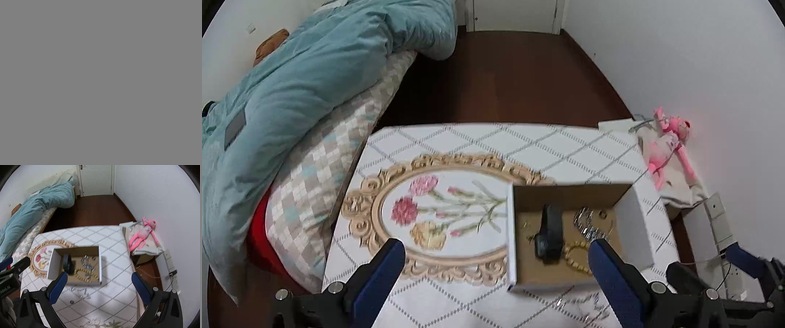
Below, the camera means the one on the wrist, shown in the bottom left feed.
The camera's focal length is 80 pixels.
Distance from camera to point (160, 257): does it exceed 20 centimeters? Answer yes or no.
Yes.
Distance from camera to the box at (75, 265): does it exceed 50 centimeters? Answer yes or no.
No.
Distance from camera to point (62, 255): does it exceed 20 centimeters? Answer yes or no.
Yes.
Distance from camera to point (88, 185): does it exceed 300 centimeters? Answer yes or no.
No.
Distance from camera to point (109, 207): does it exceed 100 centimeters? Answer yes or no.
Yes.
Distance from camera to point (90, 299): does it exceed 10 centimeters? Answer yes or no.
Yes.
